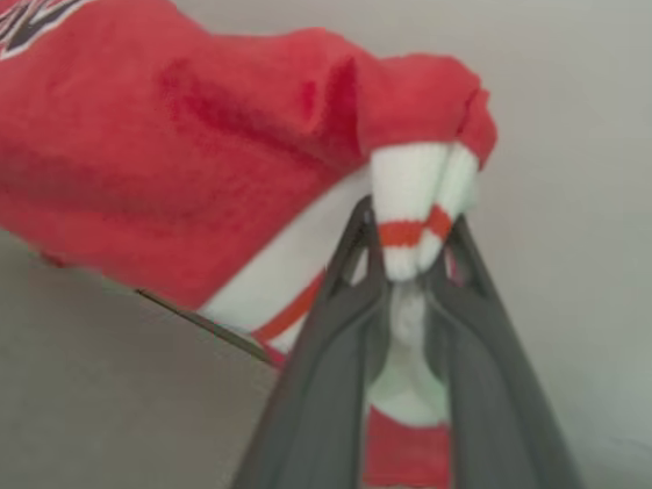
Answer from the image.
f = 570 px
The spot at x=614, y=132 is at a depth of 27.4 cm.
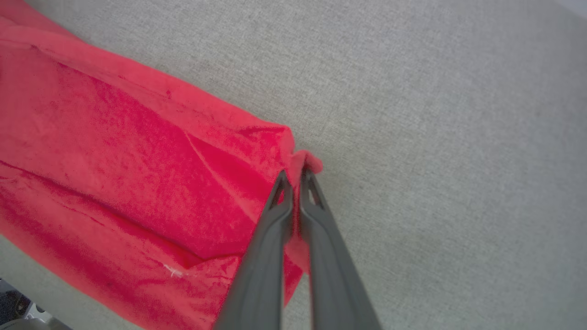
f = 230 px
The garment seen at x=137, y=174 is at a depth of 16.7 cm.
